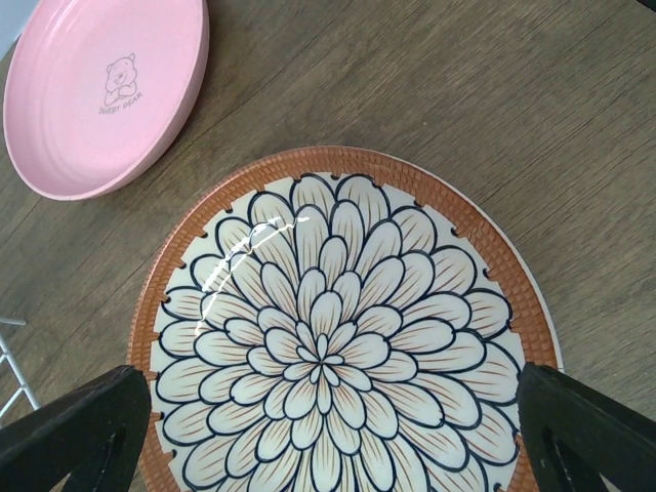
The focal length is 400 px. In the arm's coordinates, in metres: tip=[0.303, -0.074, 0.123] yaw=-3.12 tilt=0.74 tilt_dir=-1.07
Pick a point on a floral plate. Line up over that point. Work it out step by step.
Floral plate: pixel (340, 323)
Going straight down, the gripper lands at: (414, 360)
Offset right in the image: about -0.037 m
Offset up in the image: about 0.017 m
Image right, in the arm's axes = (cos(yaw), sin(yaw)) = (cos(-3.12), sin(-3.12)) = (-1.000, -0.022)
Image up, in the arm's axes = (-sin(yaw), cos(yaw)) = (0.022, -1.000)
Move = offset right * image right + offset up * image up = -0.037 * (-1.000, -0.022) + 0.017 * (0.022, -1.000) = (0.037, -0.016) m
Goal = tip + move = (0.303, -0.074) + (0.037, -0.016) = (0.340, -0.090) m
Distance to move = sqrt(0.037^2 + (-0.016)^2) = 0.040 m
Lined up already (within 0.02 m)? 0.040 >= 0.02, so no
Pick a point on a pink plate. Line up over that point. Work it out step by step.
Pink plate: pixel (106, 77)
Going straight down, the gripper lands at: (414, 360)
Offset right in the image: about -0.229 m
Offset up in the image: about 0.205 m
Image right, in the arm's axes = (cos(yaw), sin(yaw)) = (cos(-3.12), sin(-3.12)) = (-1.000, -0.022)
Image up, in the arm's axes = (-sin(yaw), cos(yaw)) = (0.022, -1.000)
Move = offset right * image right + offset up * image up = -0.229 * (-1.000, -0.022) + 0.205 * (0.022, -1.000) = (0.234, -0.200) m
Goal = tip + move = (0.303, -0.074) + (0.234, -0.200) = (0.537, -0.274) m
Distance to move = sqrt(0.234^2 + (-0.200)^2) = 0.308 m
Lined up already (within 0.02 m)? 0.308 >= 0.02, so no
